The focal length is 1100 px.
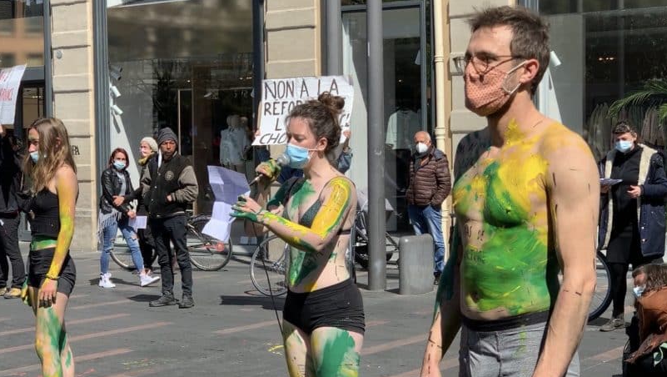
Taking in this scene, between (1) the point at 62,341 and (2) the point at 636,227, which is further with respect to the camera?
(2) the point at 636,227

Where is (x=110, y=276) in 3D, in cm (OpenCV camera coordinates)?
(-277, 109, 1370)

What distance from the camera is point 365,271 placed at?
44.8ft

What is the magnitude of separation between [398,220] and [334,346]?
10.3 meters

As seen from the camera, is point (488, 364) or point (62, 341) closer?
point (488, 364)

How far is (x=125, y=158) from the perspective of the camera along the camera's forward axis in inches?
526

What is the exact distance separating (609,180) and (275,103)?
13.8 feet

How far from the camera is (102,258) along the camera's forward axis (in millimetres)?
13268

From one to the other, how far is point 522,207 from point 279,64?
12.5 metres

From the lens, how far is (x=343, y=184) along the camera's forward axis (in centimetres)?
480

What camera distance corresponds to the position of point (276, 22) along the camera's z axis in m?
15.5

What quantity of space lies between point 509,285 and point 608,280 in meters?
6.83

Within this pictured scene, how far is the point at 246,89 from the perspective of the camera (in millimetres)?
16212

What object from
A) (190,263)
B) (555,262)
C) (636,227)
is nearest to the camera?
(555,262)

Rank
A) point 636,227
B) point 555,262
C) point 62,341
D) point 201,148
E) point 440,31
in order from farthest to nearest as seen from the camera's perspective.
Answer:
point 201,148 → point 440,31 → point 636,227 → point 62,341 → point 555,262

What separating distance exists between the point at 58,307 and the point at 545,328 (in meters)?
3.65

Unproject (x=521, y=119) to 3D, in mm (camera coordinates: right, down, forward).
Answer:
(548, -200, 3212)

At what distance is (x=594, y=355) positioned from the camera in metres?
8.39

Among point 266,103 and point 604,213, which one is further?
point 266,103

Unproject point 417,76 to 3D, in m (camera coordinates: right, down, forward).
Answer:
(1.11, -1.48, 14.53)

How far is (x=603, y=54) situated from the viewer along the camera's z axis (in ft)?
43.9

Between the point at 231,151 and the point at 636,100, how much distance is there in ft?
20.2

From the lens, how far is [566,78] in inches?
538
